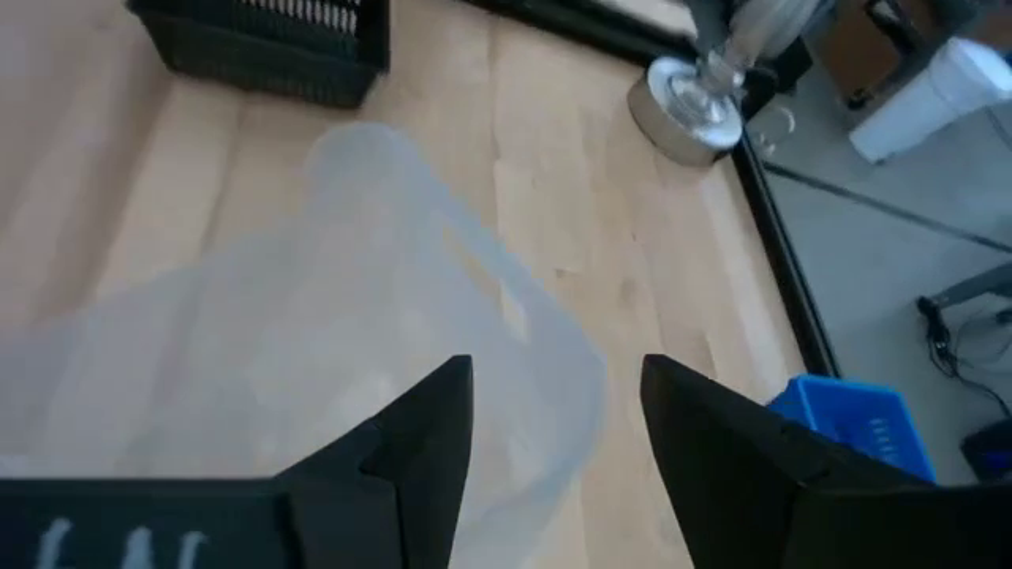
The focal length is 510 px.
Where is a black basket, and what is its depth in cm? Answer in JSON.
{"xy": [261, 46], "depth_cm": 32.6}
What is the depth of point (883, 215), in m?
2.504
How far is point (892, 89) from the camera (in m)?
2.711
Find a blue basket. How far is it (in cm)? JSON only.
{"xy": [851, 411], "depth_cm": 40.2}
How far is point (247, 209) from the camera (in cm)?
32.2
